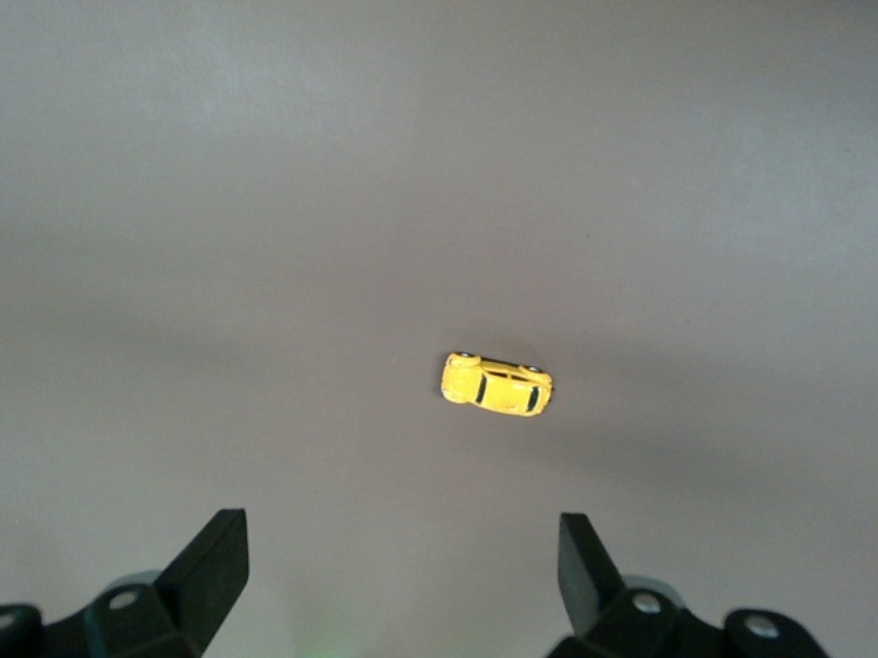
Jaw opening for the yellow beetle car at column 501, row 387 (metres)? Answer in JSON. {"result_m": 0.047}
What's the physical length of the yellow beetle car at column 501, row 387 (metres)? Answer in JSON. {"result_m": 0.104}
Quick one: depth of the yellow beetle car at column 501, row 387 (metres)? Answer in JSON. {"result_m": 0.490}
